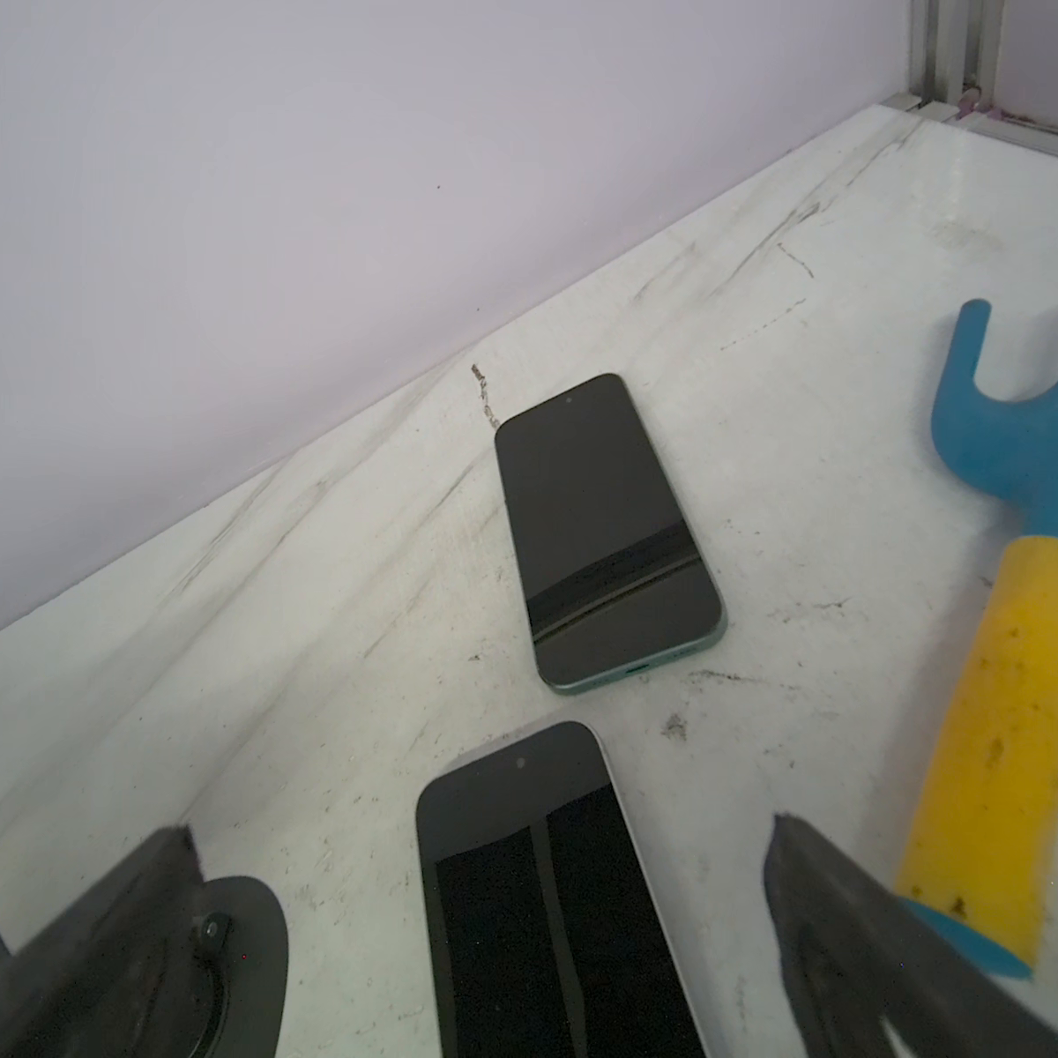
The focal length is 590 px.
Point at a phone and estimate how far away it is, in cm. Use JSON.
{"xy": [549, 949], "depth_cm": 17.0}
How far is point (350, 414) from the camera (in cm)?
43.9
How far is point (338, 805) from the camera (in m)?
0.24
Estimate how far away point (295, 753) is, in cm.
26.3
